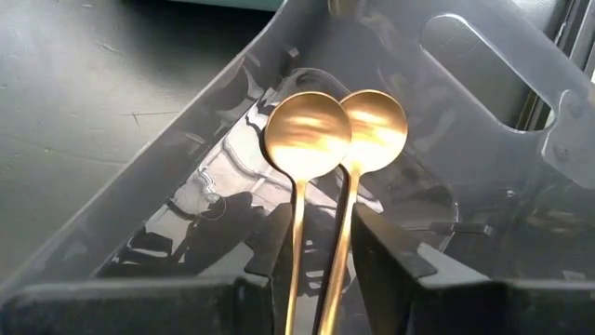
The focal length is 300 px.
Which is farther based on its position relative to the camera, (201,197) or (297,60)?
(297,60)

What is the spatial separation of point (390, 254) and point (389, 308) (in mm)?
15

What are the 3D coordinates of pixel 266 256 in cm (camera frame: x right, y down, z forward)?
(-0.7, 1.9, 6.5)

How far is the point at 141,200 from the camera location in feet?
0.427

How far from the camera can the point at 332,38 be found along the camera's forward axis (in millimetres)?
170

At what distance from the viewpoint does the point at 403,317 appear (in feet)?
0.225

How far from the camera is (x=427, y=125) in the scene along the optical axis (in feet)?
0.587

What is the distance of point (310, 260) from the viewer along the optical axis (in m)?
0.147

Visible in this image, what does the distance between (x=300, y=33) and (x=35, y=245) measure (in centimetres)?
15.4

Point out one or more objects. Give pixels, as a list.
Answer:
- clear dark bin (186, 187)

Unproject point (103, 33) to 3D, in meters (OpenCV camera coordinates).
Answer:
(-0.090, -0.062, 0.139)

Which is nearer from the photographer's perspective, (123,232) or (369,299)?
(369,299)

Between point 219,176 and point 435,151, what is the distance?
0.402 feet

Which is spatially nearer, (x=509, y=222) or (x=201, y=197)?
(x=201, y=197)

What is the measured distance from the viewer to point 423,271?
6.2 centimetres

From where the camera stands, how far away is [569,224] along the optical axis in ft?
0.430

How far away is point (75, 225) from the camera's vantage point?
4.91 inches

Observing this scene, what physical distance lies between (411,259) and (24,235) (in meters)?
0.146
